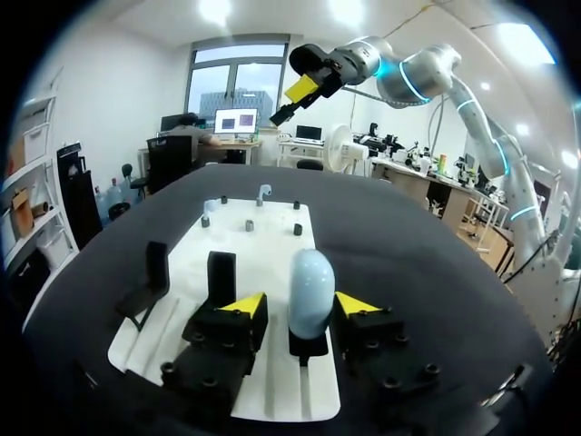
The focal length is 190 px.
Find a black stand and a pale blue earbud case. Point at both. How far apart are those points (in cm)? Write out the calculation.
Black stand: at (307, 346), depth ≈ 8.4 cm
Pale blue earbud case: at (309, 282), depth ≈ 8.8 cm
Gap across the image ≈ 3.5 cm
Depth gap = 8.8 - 8.4 = 0.4 cm
Total distance = sqrt(gap across the image^2 + depth gap^2) = sqrt(3.5^2 + 0.4^2) = 3.5 cm
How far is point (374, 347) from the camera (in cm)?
6.5
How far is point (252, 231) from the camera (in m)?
0.230
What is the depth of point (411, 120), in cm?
222.4
